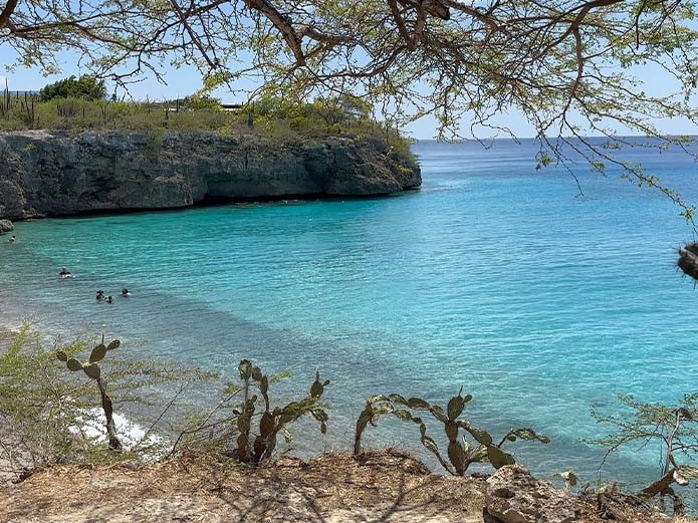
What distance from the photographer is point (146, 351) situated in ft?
39.4

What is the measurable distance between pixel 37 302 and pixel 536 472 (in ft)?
42.1

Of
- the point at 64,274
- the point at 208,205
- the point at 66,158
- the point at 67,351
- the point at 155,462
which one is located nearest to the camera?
the point at 155,462

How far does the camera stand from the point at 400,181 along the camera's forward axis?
45.8 metres

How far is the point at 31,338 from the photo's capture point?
12.2 m

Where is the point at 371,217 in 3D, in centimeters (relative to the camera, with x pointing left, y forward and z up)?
(-105, 3487, 214)

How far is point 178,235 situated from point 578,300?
1717 centimetres

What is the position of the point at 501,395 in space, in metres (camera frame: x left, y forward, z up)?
(-2.12, 10.12, -1.86)

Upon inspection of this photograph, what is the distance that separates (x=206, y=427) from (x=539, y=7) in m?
3.58

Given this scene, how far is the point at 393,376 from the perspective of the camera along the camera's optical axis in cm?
1082

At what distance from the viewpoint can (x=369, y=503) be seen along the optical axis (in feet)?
12.6

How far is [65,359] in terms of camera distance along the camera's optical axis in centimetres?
528

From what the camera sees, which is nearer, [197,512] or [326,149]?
[197,512]

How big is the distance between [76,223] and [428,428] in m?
27.4

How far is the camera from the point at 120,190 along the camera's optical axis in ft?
117

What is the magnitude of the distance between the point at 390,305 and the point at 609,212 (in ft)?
77.4

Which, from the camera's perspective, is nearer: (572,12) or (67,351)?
(572,12)

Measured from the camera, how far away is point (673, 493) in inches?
181

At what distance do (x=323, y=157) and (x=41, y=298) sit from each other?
25.3 meters

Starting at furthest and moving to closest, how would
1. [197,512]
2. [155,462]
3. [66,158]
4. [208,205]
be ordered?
1. [208,205]
2. [66,158]
3. [155,462]
4. [197,512]

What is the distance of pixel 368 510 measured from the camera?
374 centimetres

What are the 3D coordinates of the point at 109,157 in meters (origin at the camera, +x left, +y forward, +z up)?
(11.66, 34.55, 5.10)

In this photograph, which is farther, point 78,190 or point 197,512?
point 78,190
